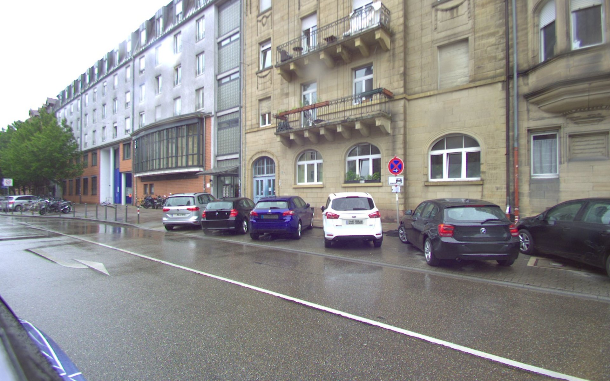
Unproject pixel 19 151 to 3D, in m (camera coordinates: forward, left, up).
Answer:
(40.56, 35.89, 4.76)

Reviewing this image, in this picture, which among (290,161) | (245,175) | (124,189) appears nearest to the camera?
(290,161)

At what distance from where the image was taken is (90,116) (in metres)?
42.9

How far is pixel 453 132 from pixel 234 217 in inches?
365

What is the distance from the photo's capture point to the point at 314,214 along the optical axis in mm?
16232

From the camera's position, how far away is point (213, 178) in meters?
23.7

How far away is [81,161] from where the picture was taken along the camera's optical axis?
45.3m

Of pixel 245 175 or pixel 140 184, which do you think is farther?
pixel 140 184

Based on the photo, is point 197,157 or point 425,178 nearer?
point 425,178

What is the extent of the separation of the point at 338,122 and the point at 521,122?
22.8ft

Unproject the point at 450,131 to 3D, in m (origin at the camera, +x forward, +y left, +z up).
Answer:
(12.80, -6.07, 2.26)

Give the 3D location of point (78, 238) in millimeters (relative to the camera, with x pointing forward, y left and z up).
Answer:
(11628, 8125, -1763)

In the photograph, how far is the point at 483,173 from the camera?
39.8 feet

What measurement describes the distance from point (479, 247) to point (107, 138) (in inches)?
1681

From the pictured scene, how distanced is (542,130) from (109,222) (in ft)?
73.4

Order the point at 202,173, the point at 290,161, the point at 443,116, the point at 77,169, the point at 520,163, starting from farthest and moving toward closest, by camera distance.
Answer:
the point at 77,169 → the point at 202,173 → the point at 290,161 → the point at 443,116 → the point at 520,163

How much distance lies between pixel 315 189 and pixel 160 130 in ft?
56.1

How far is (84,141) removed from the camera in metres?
44.6

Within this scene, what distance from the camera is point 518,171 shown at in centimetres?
1114

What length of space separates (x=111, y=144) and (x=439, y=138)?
36.7 metres

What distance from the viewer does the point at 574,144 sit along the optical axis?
1040 centimetres

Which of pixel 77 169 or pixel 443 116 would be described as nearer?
pixel 443 116

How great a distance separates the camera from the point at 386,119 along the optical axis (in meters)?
13.7
